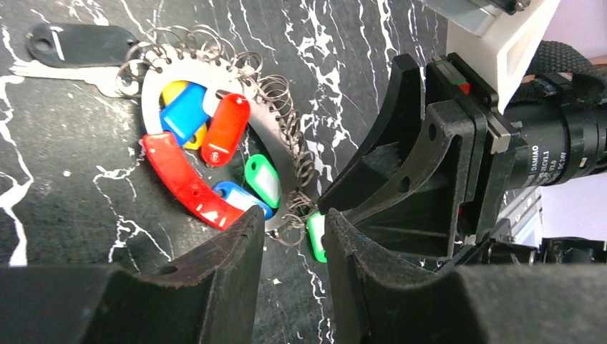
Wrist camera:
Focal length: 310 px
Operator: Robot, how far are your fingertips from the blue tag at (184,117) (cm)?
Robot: 8.7 centimetres
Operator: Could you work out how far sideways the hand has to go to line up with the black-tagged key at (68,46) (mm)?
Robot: left: 113 millimetres
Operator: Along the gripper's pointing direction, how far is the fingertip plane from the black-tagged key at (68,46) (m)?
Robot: 0.066 metres
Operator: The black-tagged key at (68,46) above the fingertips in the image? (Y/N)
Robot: Y
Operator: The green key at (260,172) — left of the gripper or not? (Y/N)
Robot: Y
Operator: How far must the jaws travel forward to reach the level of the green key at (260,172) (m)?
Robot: 0.056 metres
